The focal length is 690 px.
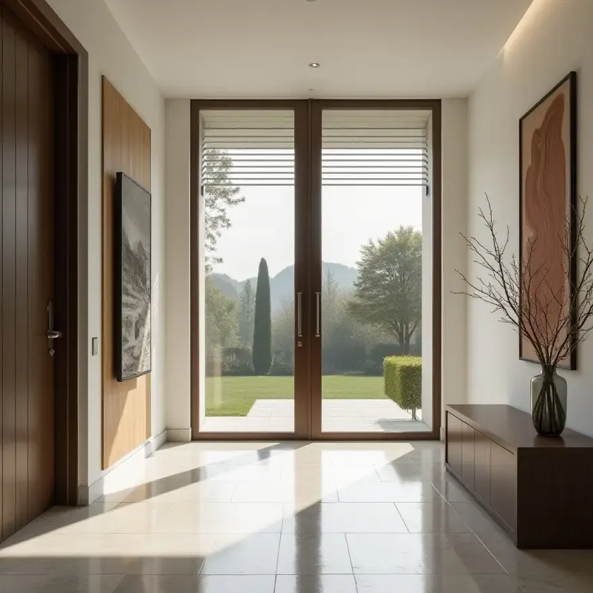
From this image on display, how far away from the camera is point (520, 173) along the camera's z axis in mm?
4837

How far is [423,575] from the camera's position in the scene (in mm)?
2989

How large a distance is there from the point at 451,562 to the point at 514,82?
11.4ft

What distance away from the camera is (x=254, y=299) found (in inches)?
259

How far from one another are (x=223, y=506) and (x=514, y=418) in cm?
190

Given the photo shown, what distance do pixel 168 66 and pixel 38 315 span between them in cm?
275

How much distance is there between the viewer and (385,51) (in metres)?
5.40

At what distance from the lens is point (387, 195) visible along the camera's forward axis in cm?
661

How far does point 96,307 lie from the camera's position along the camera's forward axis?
4.34 m

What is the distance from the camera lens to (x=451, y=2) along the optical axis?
4.57 meters

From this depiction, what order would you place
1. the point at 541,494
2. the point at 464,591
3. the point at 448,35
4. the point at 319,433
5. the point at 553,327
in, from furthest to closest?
the point at 319,433 > the point at 448,35 > the point at 553,327 > the point at 541,494 > the point at 464,591

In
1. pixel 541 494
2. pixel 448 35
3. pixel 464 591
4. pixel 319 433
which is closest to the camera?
pixel 464 591

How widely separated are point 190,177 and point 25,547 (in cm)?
398

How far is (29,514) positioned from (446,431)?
9.52 ft

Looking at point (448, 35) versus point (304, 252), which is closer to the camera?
point (448, 35)

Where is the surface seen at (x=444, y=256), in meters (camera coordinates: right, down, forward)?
(1.37, -0.36, 6.43)

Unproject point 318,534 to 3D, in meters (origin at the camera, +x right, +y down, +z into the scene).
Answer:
(0.11, 1.23, 3.57)

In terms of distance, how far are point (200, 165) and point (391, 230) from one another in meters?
1.91

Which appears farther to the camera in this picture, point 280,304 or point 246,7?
point 280,304

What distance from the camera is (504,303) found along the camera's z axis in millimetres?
5269

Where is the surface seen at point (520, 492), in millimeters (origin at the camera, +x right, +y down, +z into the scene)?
(1093, 953, 3352)

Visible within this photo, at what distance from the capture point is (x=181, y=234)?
256 inches

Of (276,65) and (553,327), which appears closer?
(553,327)
